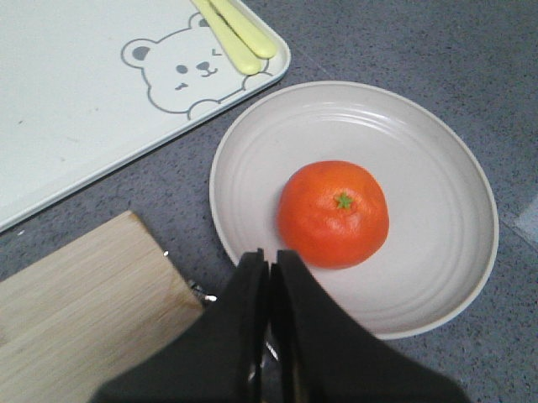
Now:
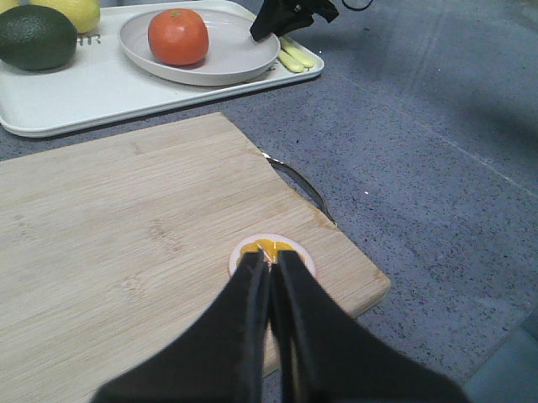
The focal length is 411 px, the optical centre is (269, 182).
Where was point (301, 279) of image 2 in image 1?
on the gripper
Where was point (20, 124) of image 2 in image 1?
out of view
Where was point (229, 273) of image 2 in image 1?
out of view
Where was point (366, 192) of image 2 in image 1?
hidden
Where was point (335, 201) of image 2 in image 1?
hidden
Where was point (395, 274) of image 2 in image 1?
out of view
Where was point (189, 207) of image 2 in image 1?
out of view
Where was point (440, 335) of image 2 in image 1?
out of view
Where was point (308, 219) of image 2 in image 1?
out of view
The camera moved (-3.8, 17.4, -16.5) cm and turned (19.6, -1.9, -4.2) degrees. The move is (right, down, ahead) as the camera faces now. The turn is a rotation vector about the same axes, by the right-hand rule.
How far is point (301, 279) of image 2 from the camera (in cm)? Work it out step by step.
Same point in image 1: it moves with the camera, so can't triangulate
Depth ≈ 10.1 cm
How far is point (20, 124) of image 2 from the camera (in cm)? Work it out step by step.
Same point in image 1: out of view, so can't triangulate
Depth ≈ 38.2 cm
